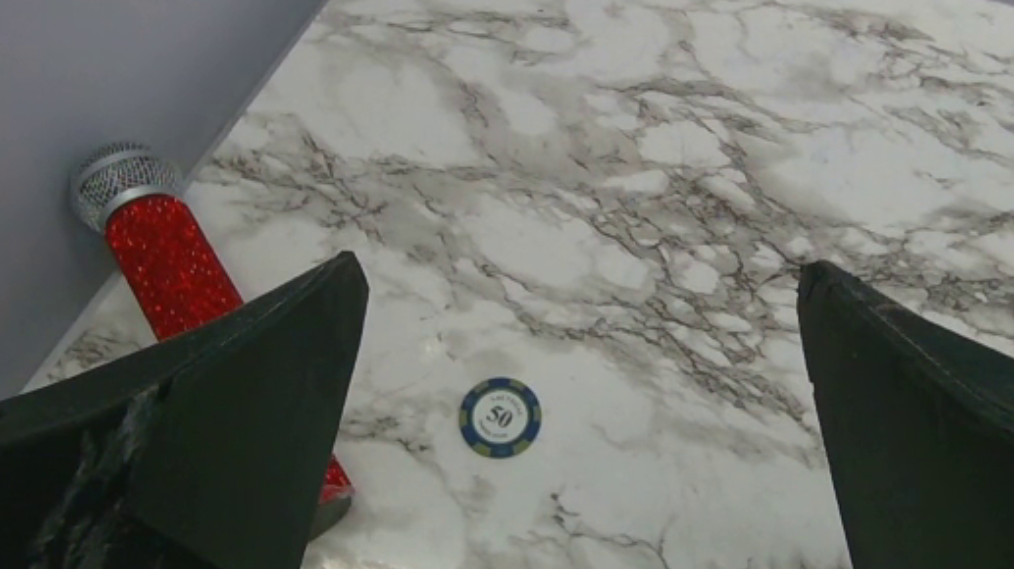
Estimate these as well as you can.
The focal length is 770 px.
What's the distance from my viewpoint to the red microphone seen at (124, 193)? Around 38 cm.
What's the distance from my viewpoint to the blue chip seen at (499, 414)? Around 37 cm.
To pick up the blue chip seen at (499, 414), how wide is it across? Around 4 cm.
